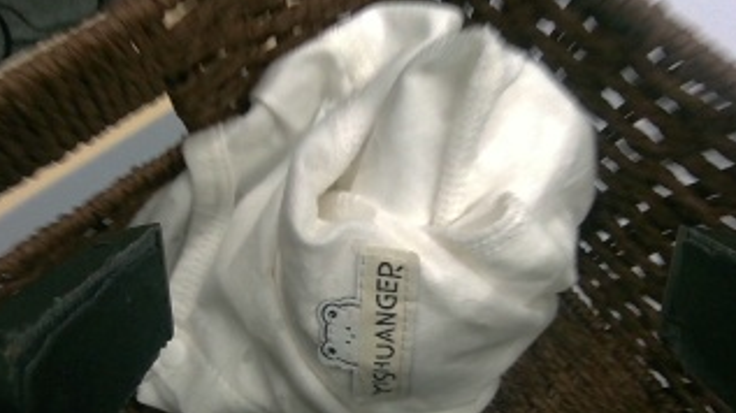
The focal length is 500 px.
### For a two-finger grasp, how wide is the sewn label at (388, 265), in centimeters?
1.1cm

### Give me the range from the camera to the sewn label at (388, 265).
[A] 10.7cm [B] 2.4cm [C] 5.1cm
[A] 10.7cm

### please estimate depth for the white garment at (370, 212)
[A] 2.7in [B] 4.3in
[B] 4.3in

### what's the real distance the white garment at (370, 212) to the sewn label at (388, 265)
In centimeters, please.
1.2cm

